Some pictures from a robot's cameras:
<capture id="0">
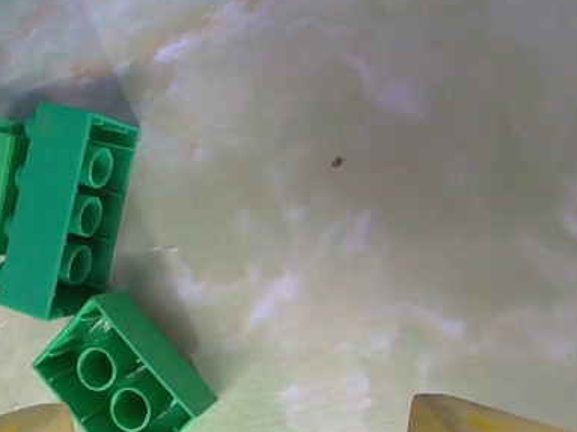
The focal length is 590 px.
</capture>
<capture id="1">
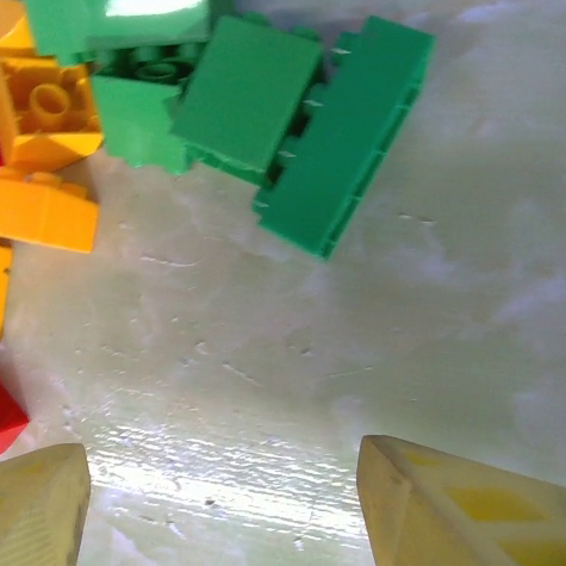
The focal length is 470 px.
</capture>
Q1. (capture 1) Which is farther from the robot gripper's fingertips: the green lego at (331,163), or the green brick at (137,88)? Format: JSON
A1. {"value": "green brick"}

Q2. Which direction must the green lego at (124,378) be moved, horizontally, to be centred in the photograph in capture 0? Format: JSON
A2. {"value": "right"}

